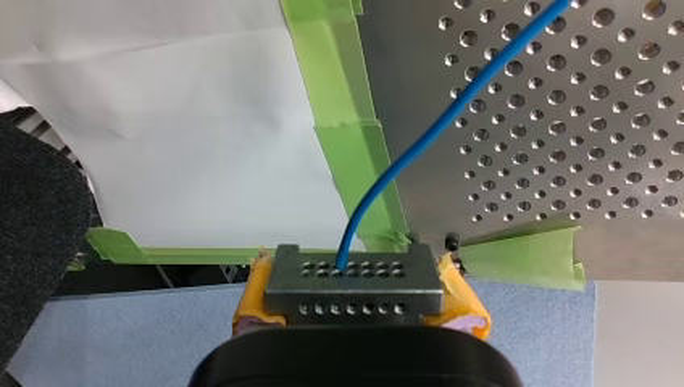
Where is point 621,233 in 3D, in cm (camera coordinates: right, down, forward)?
(18.0, 1.7, 31.6)

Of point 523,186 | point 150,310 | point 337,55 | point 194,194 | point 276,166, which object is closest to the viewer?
point 337,55

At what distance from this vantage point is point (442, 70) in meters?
0.264

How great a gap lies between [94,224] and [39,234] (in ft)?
0.267

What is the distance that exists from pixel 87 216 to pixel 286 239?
0.600 feet

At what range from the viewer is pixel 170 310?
47.1 centimetres

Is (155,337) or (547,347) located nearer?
(547,347)

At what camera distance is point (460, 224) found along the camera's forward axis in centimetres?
34.7

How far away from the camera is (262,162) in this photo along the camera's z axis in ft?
1.156

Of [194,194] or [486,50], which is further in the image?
[194,194]

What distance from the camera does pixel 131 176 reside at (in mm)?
416

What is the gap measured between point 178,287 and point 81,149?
0.525ft

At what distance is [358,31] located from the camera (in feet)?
0.851

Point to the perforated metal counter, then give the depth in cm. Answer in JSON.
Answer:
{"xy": [567, 121], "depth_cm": 26.8}

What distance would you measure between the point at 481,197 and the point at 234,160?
17.8 cm

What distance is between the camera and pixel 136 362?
50.8 centimetres

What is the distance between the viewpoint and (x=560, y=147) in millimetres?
281

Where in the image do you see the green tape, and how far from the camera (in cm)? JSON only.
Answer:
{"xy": [339, 97], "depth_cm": 29.2}

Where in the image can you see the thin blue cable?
[425, 141]

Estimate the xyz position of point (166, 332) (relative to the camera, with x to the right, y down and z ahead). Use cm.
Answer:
(-17.6, 12.5, 48.4)
